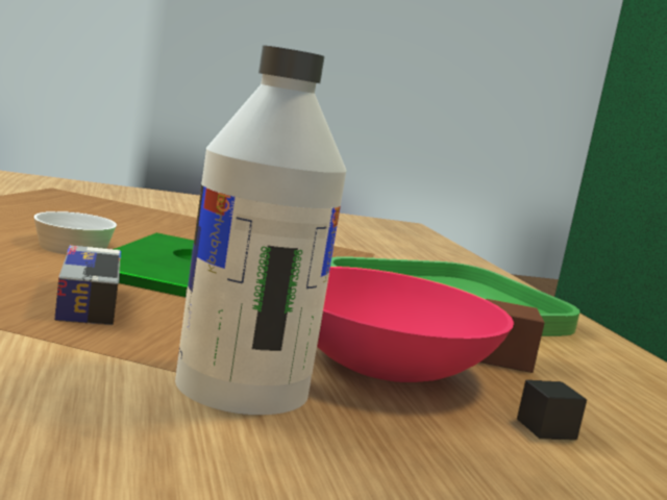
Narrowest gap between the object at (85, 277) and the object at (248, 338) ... 2.7 inches
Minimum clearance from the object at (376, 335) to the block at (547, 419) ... 1.0 inches
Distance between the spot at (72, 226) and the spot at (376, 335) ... 13.6 inches
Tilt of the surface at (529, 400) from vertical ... 0 degrees
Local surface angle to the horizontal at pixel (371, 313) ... 44 degrees
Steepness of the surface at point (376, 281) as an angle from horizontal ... 68 degrees
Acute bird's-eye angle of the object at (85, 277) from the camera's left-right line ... 76 degrees
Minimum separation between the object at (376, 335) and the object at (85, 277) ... 3.8 inches
